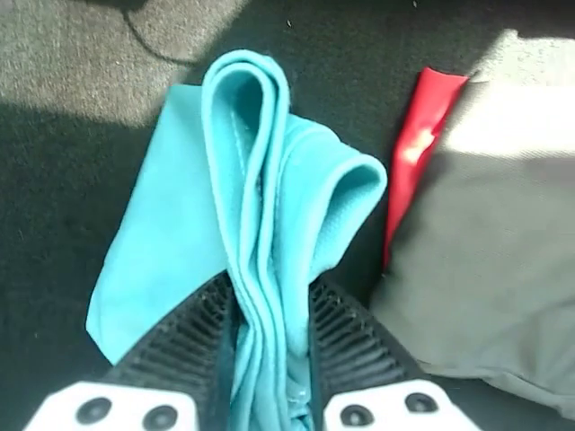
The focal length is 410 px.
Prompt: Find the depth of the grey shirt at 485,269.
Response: 19.8 centimetres from the camera.

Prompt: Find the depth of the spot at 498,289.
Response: 19.8 centimetres from the camera.

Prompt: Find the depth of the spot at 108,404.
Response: 7.5 centimetres from the camera.

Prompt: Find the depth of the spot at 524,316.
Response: 20.0 centimetres from the camera.

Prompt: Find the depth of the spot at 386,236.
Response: 23.8 centimetres from the camera.

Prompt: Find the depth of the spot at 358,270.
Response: 24.5 centimetres from the camera.

